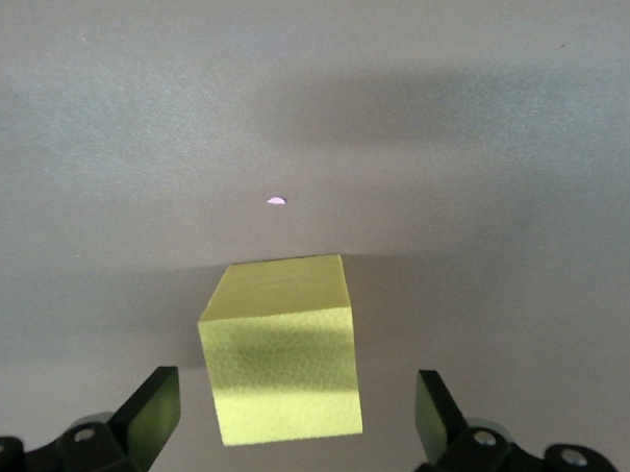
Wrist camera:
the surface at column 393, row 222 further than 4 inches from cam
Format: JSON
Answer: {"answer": true}
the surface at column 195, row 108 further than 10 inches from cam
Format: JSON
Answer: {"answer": false}
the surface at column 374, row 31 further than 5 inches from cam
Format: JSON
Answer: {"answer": true}
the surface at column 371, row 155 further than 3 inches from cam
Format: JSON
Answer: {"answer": true}
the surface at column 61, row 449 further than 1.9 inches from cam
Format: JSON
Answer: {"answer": true}
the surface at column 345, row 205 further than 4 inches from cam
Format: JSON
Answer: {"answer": true}
